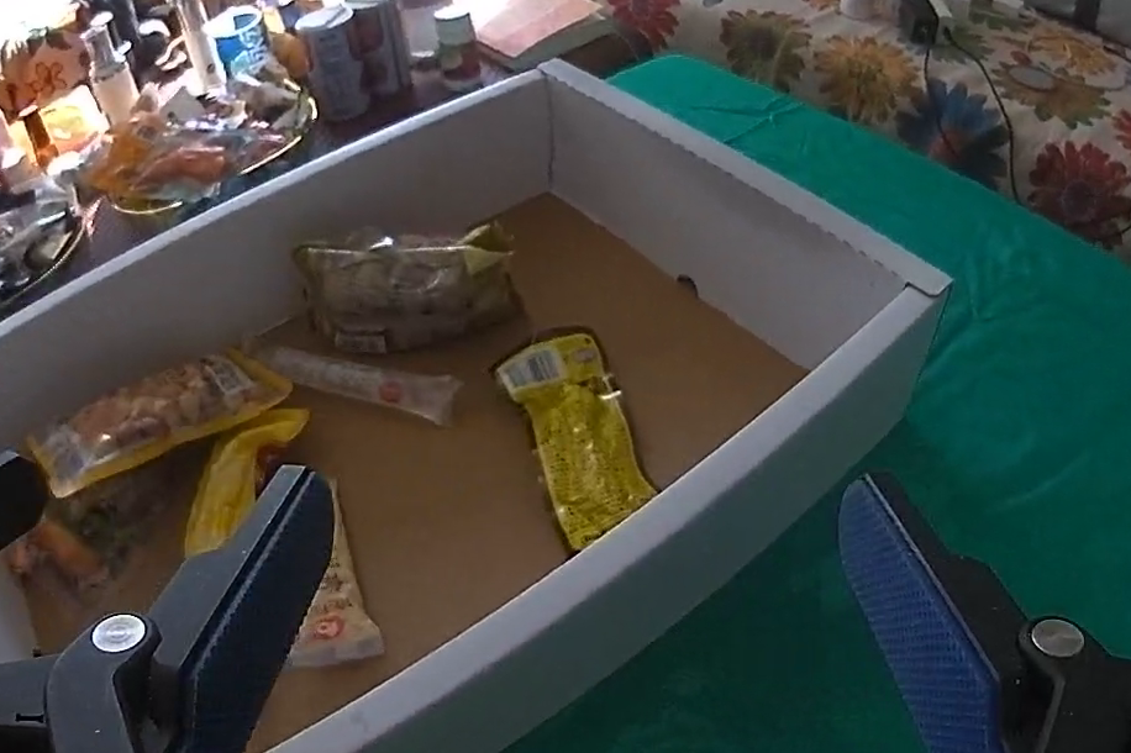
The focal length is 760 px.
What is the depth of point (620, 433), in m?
0.399
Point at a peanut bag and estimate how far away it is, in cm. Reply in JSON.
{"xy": [157, 414], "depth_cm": 37.6}
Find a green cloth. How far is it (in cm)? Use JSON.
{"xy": [1060, 568], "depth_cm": 31.6}
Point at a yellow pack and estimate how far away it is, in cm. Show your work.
Pixel: (582, 451)
Endpoints: (536, 454), (626, 417)
Size in the image = √((626 − 536)² + (454 − 417)²) = 97 px
Real size ≈ 5.2 cm
Depth = focal length × real size ÷ size in the image = 760 × 5.2 ÷ 97 = 40.7 cm
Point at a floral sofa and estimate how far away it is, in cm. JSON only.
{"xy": [1020, 87], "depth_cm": 84.3}
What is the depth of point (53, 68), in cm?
95.9
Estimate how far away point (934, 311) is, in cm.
33.8
